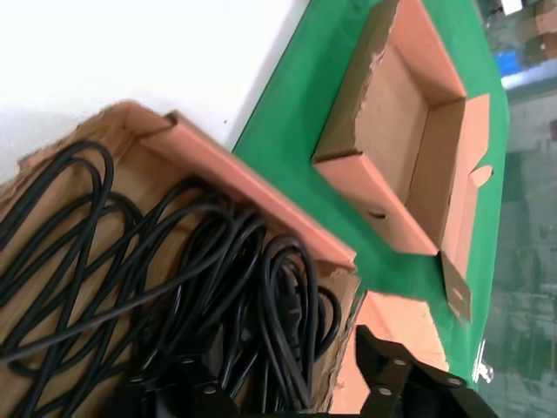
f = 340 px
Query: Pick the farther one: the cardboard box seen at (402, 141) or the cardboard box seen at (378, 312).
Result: The cardboard box seen at (402, 141)
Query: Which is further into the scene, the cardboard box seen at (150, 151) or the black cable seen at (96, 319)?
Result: The cardboard box
